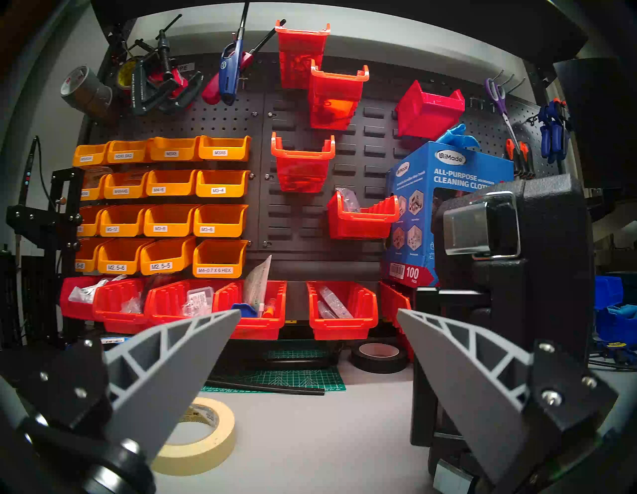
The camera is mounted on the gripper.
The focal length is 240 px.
The camera is separated from point 159,238 by 46.7 cm.
The camera is separated from point 207,60 by 53.9 cm.
The camera is separated from point 290,430 by 26.7 cm.
The camera is separated from point 475,379 by 6.3 cm.
The camera is separated from point 376,358 by 43.6 cm.
The camera is separated from point 341,76 by 39.8 cm.
From the lens, point 301,229 is about 54.1 cm away.
